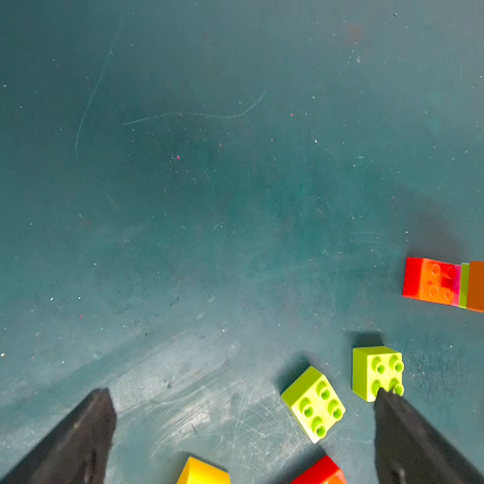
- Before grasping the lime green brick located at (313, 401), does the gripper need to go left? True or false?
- False.
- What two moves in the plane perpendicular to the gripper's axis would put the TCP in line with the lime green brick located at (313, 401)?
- It's 4.6 centimeters to the right and 12.1 centimeters down.
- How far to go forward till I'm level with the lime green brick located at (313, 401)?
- 9.4 centimeters ahead.
